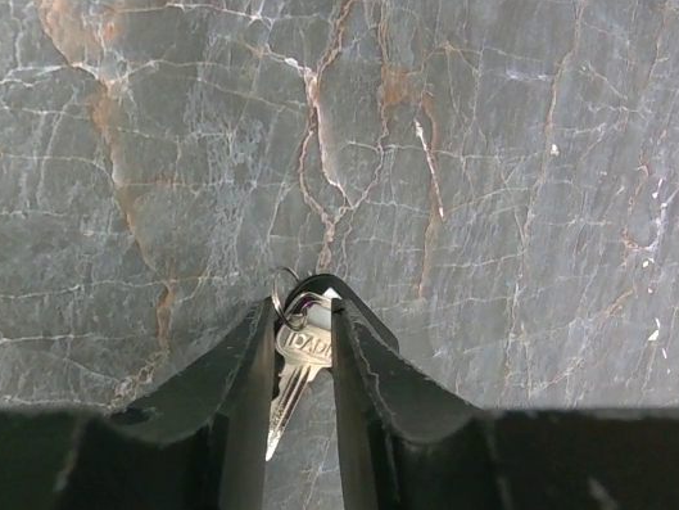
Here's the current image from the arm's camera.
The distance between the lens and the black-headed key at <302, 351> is 15.8 cm.
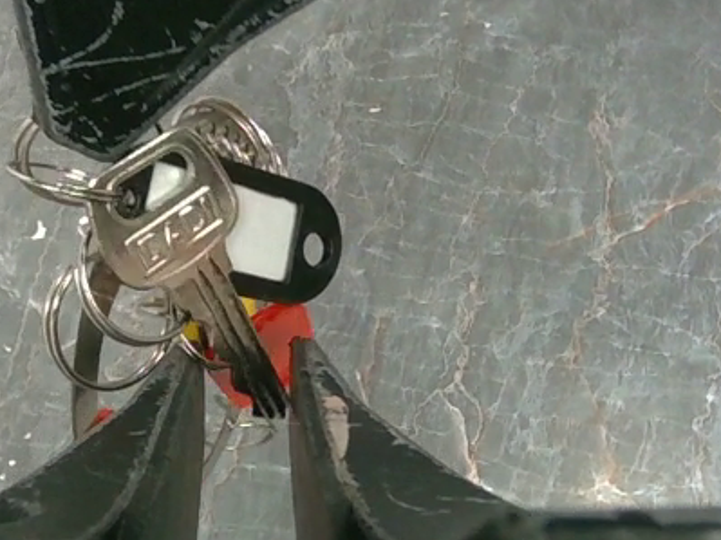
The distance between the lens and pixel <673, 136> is 39.2 cm.
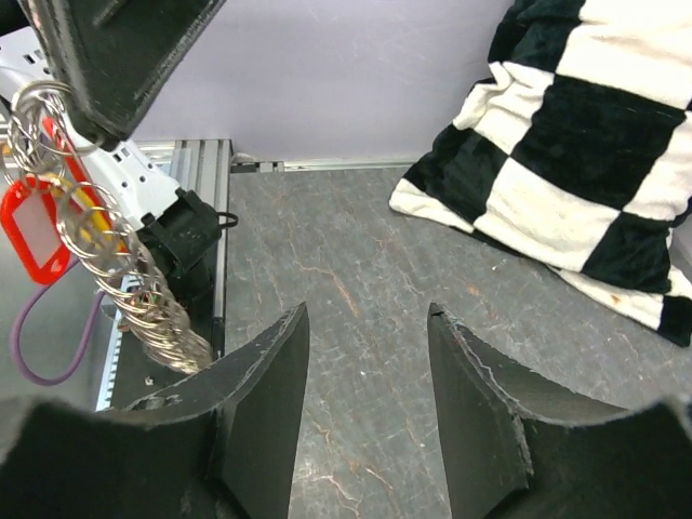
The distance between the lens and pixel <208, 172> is 75.6 cm.
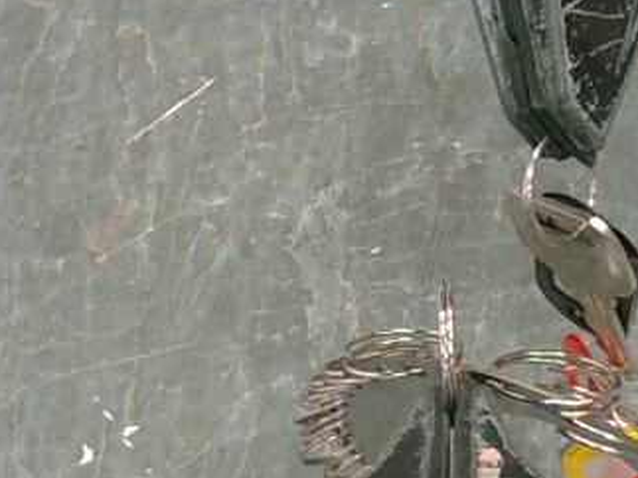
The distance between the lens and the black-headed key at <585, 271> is 13.2 cm.
